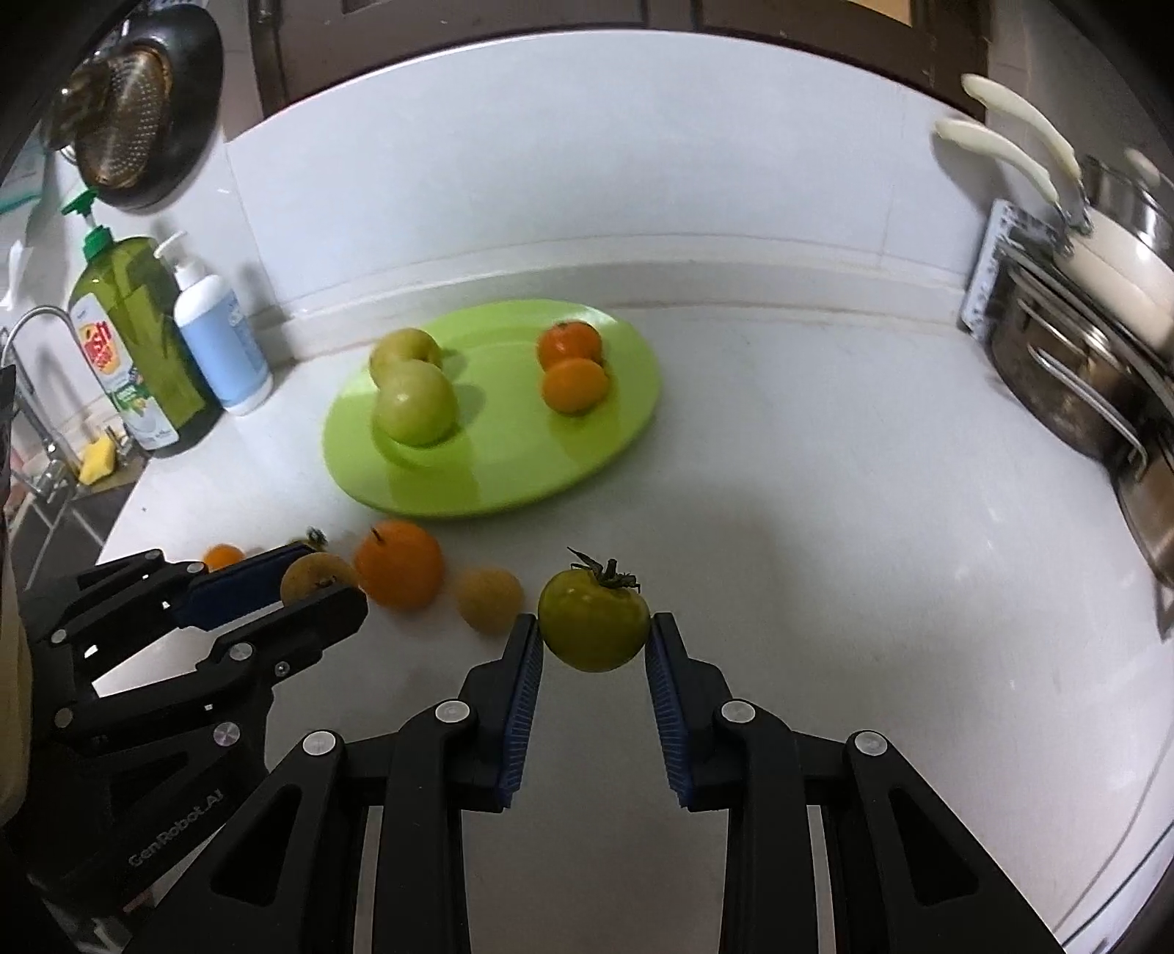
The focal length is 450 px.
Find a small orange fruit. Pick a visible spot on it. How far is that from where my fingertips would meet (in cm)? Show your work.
Where the fingertips would meet: at (597, 629), depth: about 12.9 cm
Small orange fruit: at (577, 385), depth: about 24.9 cm
Ahead = object depth - fingertip depth = 24.9 - 12.9 = 12.0 cm
Right of the fingertips: about -1.0 cm
Down from the fingertips: about -10.3 cm
Straight-line distance = sqrt(ahead^2 + right^2 + down^2) = sqrt(12.0^2 + (-1.0)^2 + (-10.3)^2) = 15.8 cm
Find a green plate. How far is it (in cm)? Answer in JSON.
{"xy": [511, 452], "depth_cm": 25.0}
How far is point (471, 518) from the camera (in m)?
0.229
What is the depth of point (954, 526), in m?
0.203
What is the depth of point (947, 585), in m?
0.182
